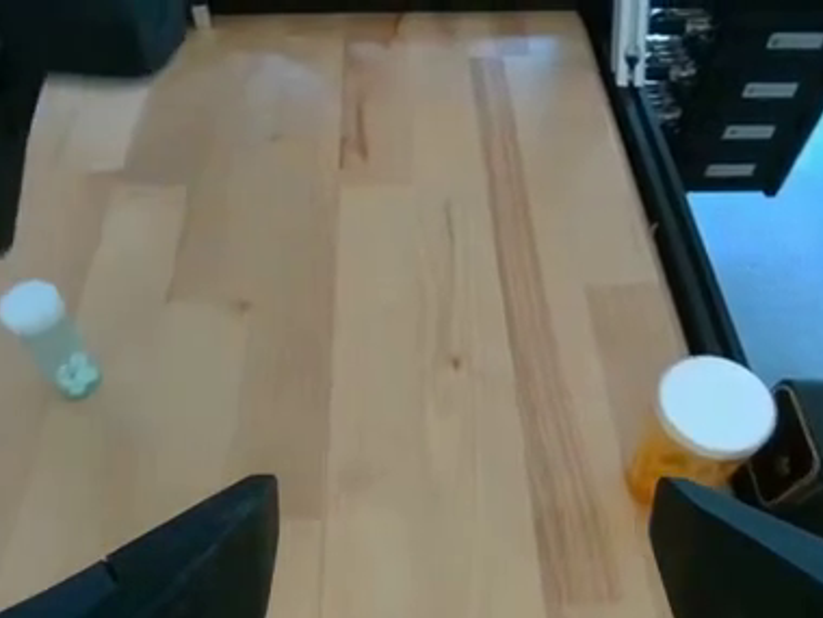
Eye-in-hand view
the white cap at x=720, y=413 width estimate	1.8 inches.
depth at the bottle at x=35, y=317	12.1 inches.
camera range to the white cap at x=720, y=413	10.8 inches.
